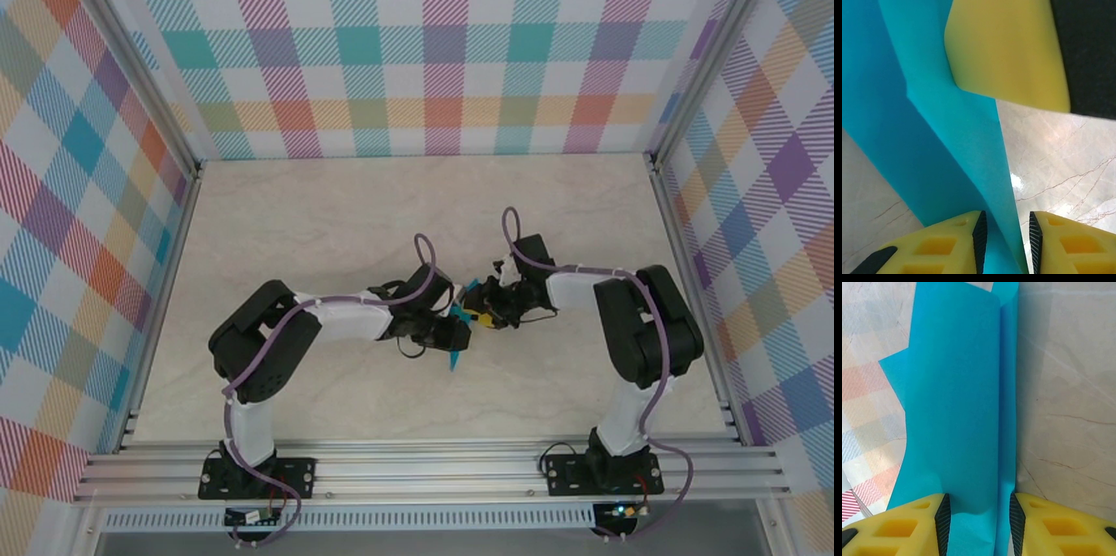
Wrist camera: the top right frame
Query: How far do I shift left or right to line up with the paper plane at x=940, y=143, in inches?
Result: left 0.9
